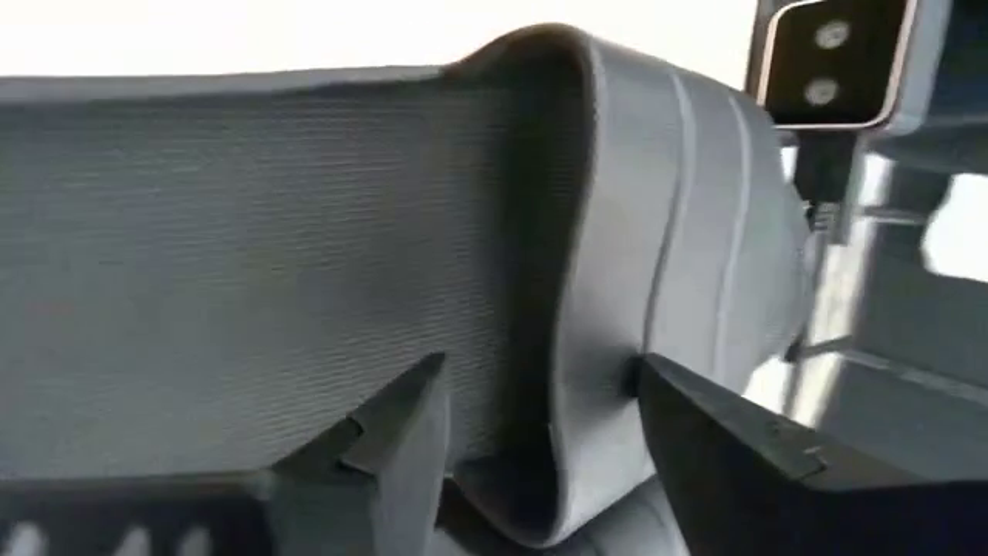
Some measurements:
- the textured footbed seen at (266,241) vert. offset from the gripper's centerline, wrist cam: Up by 26 millimeters
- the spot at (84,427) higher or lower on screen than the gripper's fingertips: Lower
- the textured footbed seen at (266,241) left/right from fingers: Left by 62 millimeters
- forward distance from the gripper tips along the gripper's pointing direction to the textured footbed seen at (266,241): 11 millimeters
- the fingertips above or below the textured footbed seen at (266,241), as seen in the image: Below
